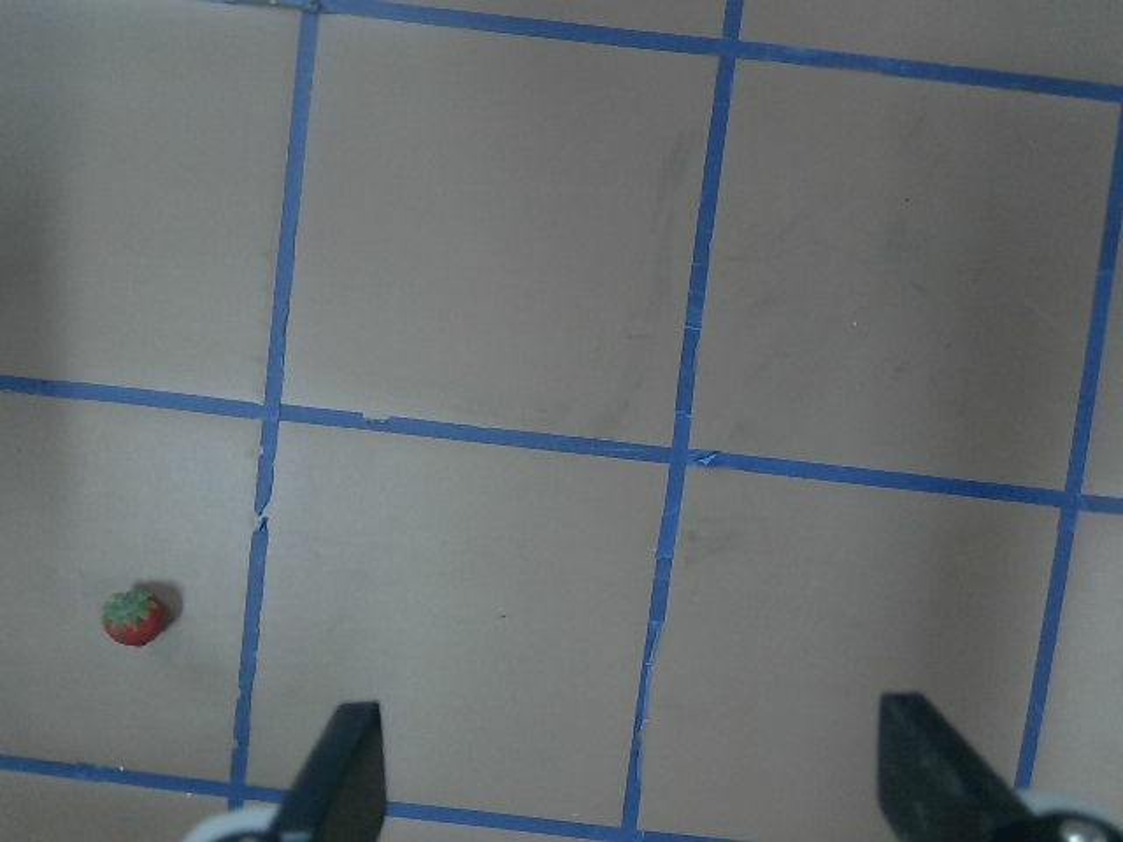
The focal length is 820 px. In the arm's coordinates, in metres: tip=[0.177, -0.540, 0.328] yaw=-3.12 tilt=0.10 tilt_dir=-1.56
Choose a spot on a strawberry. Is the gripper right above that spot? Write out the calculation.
Strawberry: at (134, 614)
Where the gripper would land: (590, 515)
Gap right in the image ≈ -0.264 m
Gap up in the image ≈ -0.049 m
Image right, in the arm's axes = (cos(yaw), sin(yaw)) = (cos(-3.12), sin(-3.12)) = (-1.000, -0.022)
Image up, in the arm's axes = (-sin(yaw), cos(yaw)) = (0.022, -1.000)
Move = gap right × image right + gap up × image up = -0.264 × (-1.000, -0.022) + (-0.049) × (0.022, -1.000) = (0.263, 0.055) m
New position = tip + move = (0.177, -0.540) + (0.263, 0.055) = (0.440, -0.485) m
Distance to move = √(0.263² + 0.055²) = 0.269 m
Lined up (within 0.02 m)? 0.269 ≥ 0.02, so no
